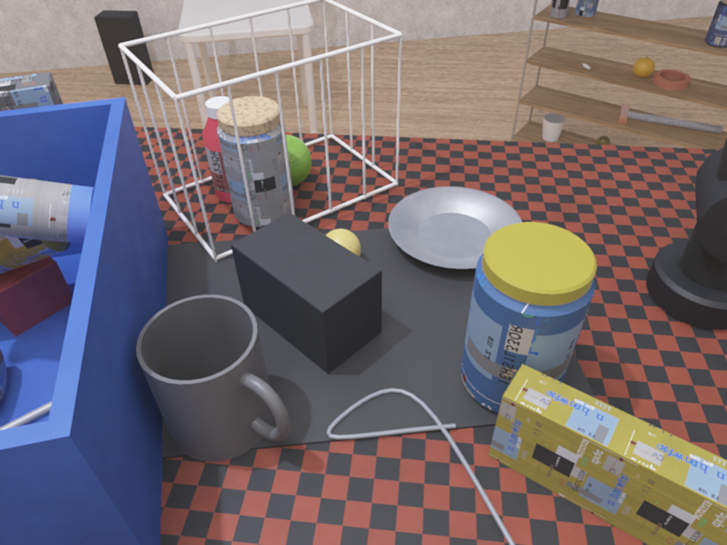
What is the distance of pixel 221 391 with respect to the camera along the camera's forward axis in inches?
15.66

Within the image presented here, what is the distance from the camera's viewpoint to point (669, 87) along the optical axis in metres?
1.816

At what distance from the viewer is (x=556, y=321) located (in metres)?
0.393

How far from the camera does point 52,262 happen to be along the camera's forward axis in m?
0.546

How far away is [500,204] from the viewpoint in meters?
0.668

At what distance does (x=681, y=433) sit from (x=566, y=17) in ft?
5.847

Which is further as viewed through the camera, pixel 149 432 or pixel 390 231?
pixel 390 231

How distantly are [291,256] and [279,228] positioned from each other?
0.044 m

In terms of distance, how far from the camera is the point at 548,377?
1.339ft

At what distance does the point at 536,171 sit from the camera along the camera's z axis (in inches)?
29.72

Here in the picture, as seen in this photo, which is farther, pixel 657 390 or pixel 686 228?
pixel 686 228

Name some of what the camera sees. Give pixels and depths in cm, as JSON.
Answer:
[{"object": "plate", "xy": [449, 224], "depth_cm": 66.3}, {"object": "box", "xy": [309, 289], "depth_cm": 47.6}]

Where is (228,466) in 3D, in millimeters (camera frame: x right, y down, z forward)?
(-105, 151, 449)

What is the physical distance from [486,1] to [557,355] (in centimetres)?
293.0

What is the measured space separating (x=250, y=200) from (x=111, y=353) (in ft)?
0.996

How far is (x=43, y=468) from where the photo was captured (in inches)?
11.37

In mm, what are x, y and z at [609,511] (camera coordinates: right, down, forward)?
(172, 167, 402)

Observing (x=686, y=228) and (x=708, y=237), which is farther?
(x=686, y=228)
